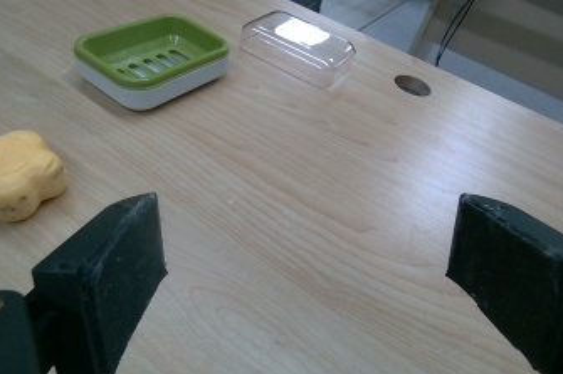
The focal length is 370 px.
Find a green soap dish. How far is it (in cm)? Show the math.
Pixel: (152, 57)
Endpoints: (87, 79), (226, 42)
Span in pixels = sqrt((226 - 87)**2 + (79 - 42)**2) = 144 px
Real span ~ 13.8 cm
Distance = focal length * real span / span in pixels = 370 * 13.8 / 144 = 35.5 cm
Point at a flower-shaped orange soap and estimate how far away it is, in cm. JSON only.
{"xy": [4, 175], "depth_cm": 21.7}
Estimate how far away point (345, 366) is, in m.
0.214
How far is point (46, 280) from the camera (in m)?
0.061
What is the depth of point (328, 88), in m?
0.418
